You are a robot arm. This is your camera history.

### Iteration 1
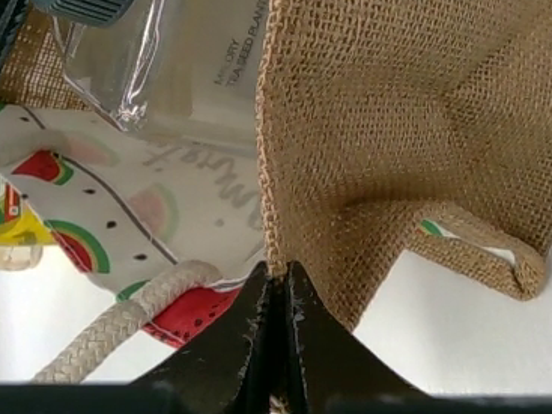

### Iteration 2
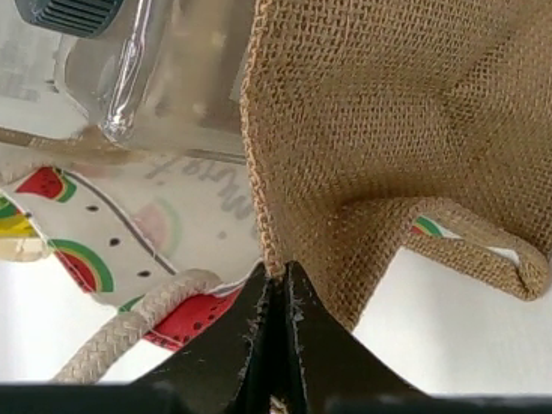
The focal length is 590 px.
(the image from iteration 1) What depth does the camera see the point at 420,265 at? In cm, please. That's 25.7 cm.
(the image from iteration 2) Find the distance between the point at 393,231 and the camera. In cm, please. Roughly 15.4 cm from the viewpoint.
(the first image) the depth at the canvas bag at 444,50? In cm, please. I'd say 16.2 cm.
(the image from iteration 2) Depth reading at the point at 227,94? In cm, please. It's about 13.8 cm away.
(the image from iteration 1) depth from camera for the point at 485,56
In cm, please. Somewhere near 18.4 cm.
